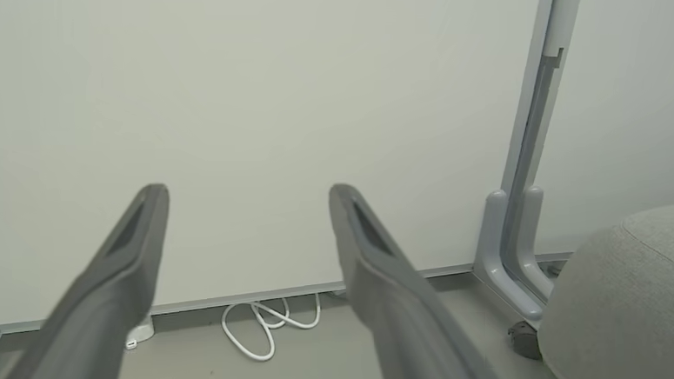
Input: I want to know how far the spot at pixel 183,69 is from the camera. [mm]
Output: 581 mm
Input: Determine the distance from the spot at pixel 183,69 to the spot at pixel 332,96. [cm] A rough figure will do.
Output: 23 cm
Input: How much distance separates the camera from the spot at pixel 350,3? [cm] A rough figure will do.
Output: 62 cm
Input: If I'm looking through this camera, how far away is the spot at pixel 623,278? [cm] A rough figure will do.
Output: 54 cm
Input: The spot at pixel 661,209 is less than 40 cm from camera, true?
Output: no
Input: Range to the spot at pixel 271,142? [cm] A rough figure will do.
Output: 67 cm
